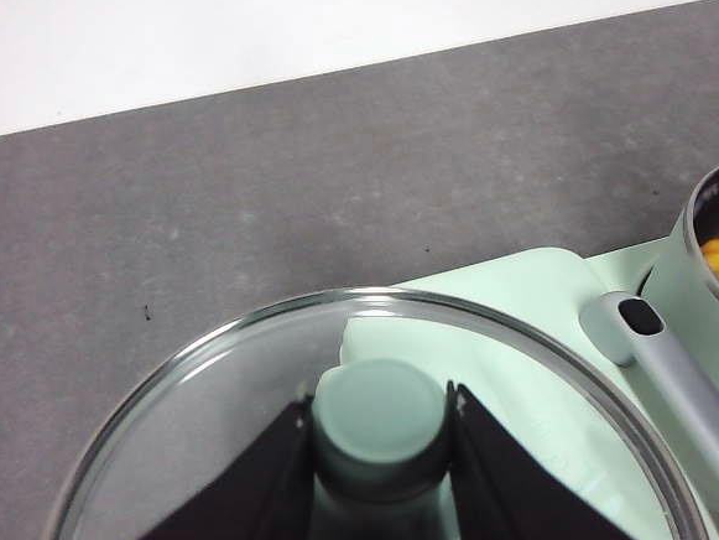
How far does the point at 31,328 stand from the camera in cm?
44.5

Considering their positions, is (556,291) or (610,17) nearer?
(556,291)

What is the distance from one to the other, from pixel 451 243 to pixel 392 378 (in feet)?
1.246

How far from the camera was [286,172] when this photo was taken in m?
0.548

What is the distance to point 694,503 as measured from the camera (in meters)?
0.136

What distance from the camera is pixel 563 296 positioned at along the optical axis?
1.101 ft

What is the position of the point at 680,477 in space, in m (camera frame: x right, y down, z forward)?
(0.082, 0.053, 0.142)

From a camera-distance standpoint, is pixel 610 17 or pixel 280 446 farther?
pixel 610 17

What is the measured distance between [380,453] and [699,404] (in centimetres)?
21.8

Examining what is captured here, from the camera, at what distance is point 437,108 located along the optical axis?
0.605 m

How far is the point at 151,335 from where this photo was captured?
0.438 meters

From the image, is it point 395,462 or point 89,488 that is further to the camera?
point 89,488

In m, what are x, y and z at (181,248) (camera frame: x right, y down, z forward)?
(-0.153, -0.019, 0.493)

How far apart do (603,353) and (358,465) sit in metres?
0.246

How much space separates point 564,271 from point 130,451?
0.274 metres

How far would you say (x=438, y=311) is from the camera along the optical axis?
0.621 feet

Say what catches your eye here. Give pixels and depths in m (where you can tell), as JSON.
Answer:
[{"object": "glass lid", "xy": [199, 420]}, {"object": "pot", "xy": [718, 211], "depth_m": 0.333}]

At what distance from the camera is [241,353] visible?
0.181 meters
